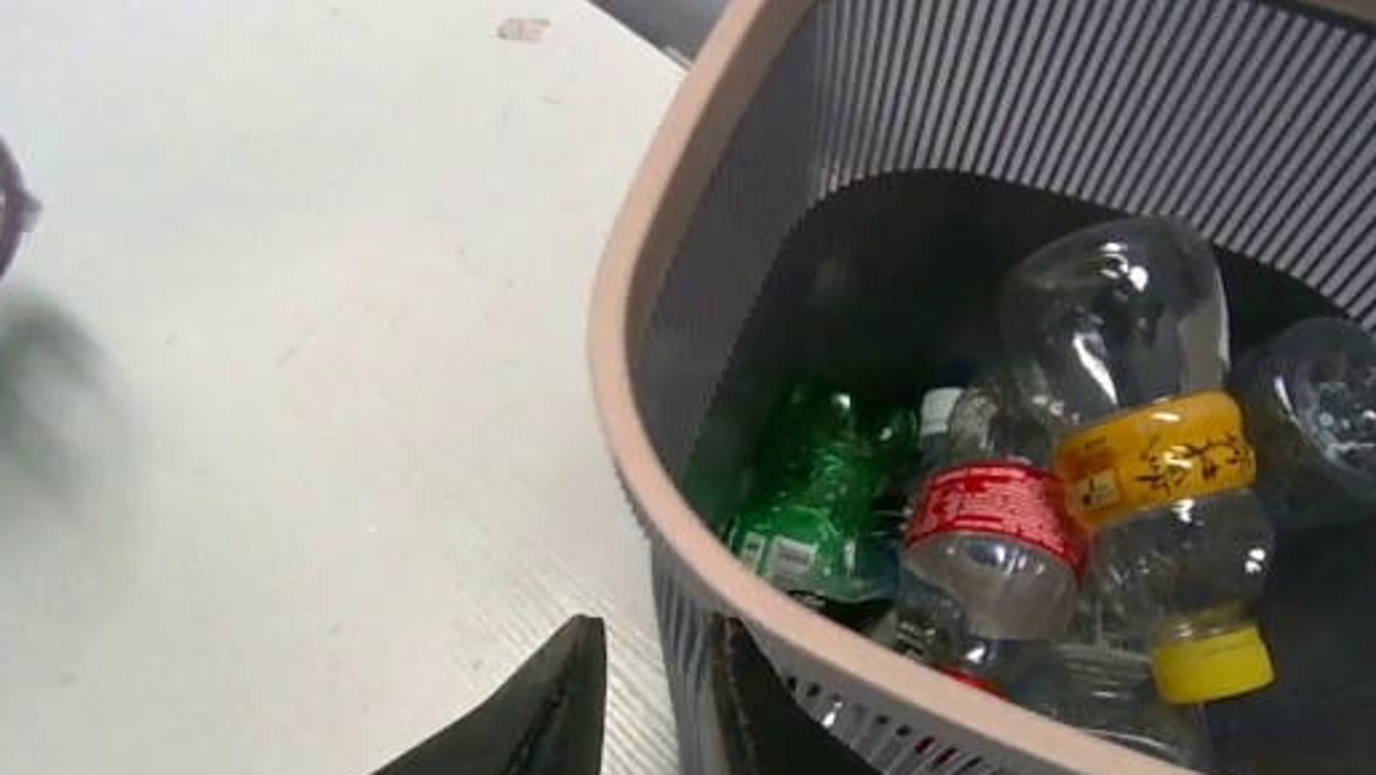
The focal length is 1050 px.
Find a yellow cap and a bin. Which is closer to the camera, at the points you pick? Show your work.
Yellow cap: pixel (1209, 669), depth ~ 29.7 cm
Bin: pixel (963, 68), depth ~ 33.0 cm
Comparison: 29.7 < 33.0
Answer: yellow cap
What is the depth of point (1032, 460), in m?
0.351
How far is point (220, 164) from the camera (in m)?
0.623
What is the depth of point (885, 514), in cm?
40.2
